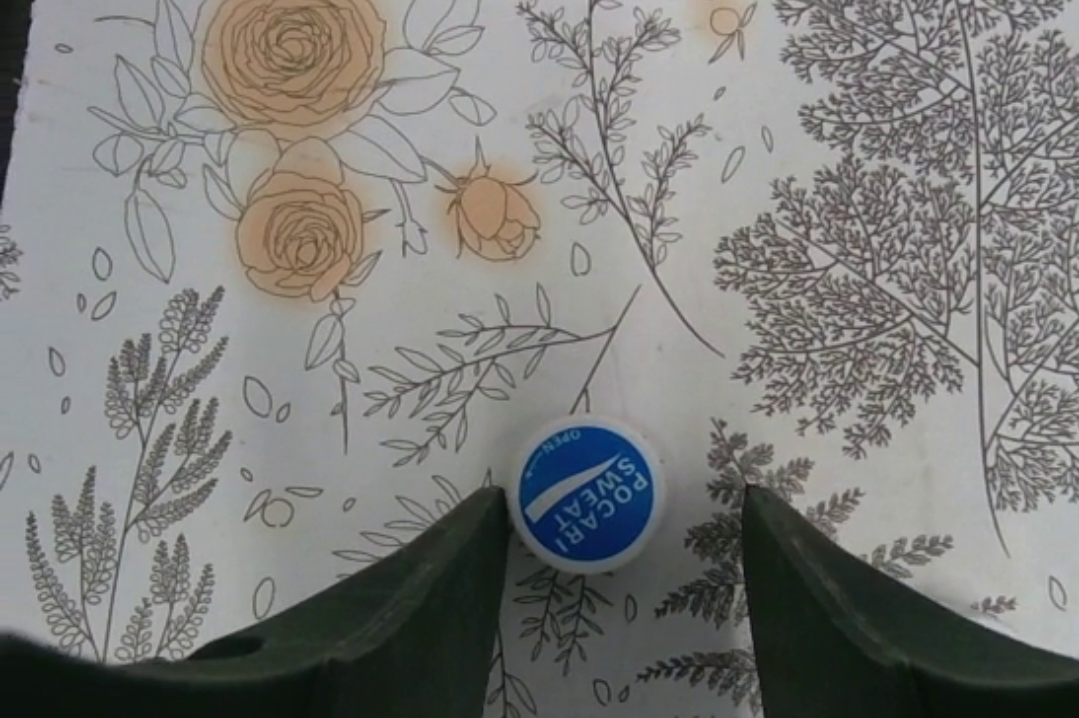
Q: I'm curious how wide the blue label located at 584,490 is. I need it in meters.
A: about 0.025 meters
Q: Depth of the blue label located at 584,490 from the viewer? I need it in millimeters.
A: about 142 millimeters
